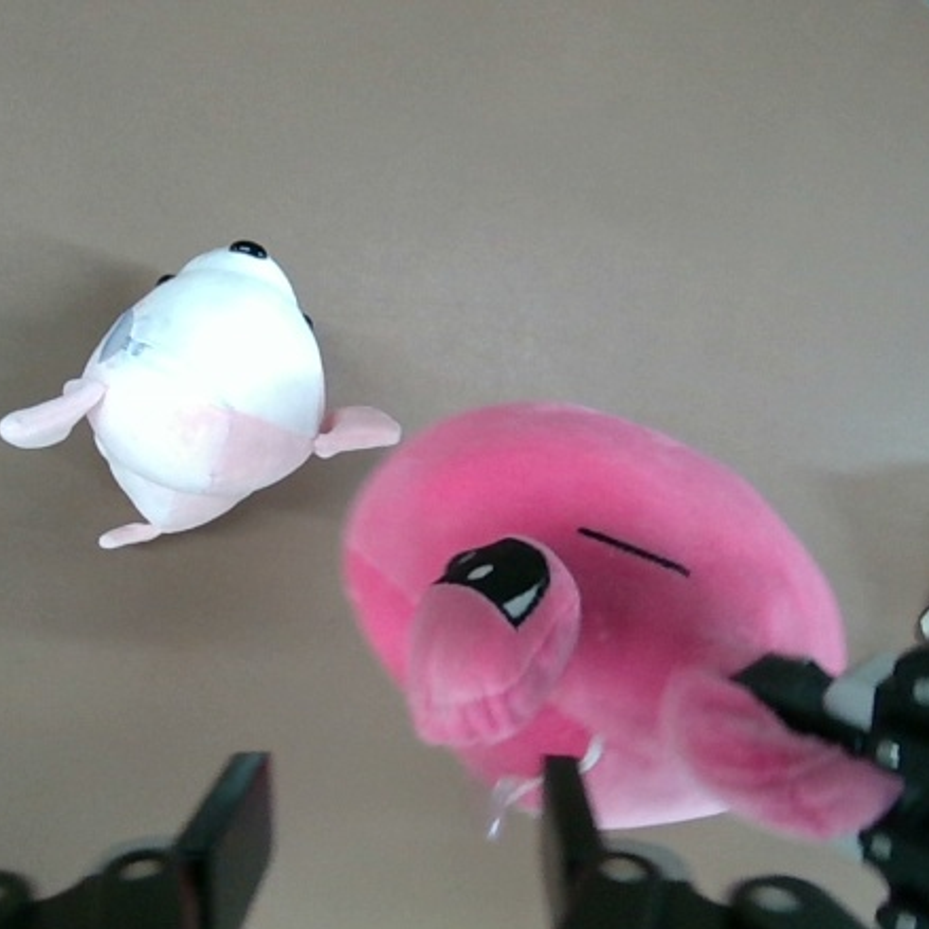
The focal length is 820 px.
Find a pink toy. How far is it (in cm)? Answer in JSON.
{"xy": [563, 580], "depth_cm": 25.8}
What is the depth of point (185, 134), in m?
0.452
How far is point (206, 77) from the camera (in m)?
0.450
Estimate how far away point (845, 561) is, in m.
0.724
